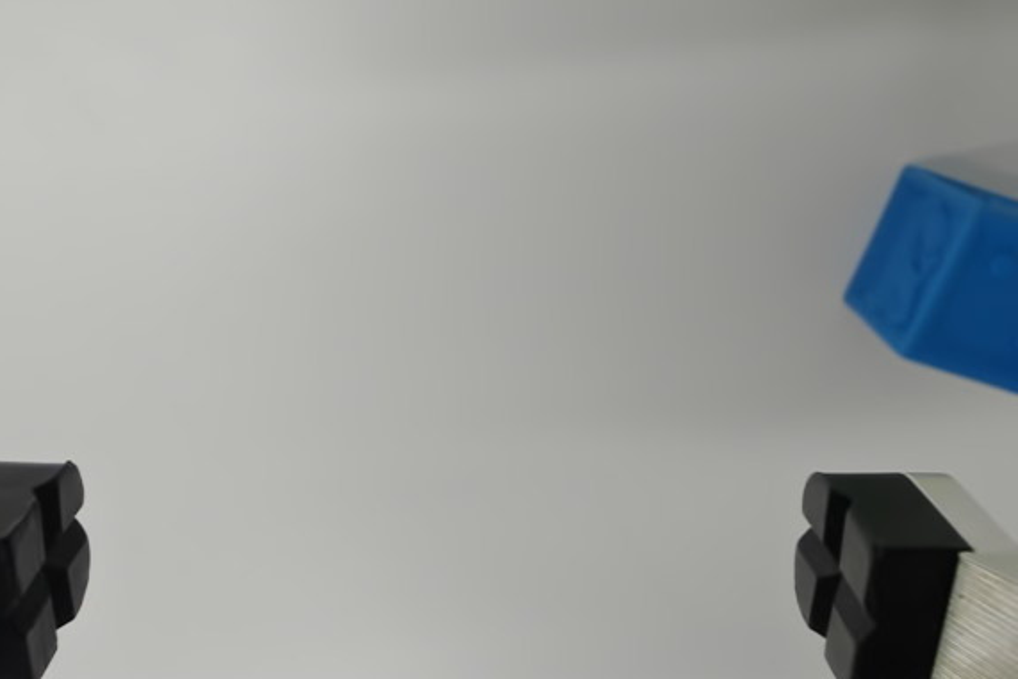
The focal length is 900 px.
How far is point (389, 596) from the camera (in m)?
0.382
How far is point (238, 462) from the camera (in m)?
0.365
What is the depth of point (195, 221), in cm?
33.6
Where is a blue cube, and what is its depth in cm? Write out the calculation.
Location: (933, 287)
Endpoints: (931, 168), (931, 364)
Size in the image = 364 - 168 = 196 px
True size ≈ 6.6 cm
Depth = focal length * true size / size in the image = 900 * 6.6 / 196 = 30.3 cm
